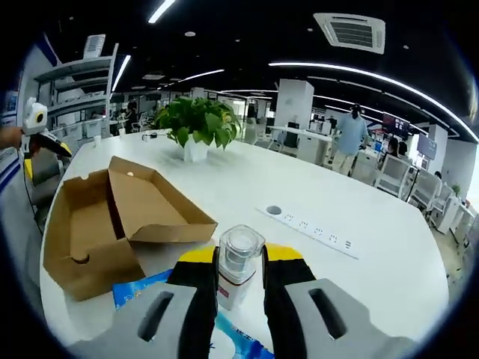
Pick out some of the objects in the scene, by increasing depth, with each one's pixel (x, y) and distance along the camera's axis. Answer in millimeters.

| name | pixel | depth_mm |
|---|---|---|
| white power strip | [317, 232] | 320 |
| green potted plant | [194, 124] | 569 |
| white cabinet | [364, 170] | 2077 |
| white cabinet | [308, 146] | 2799 |
| white office chair | [139, 126] | 4563 |

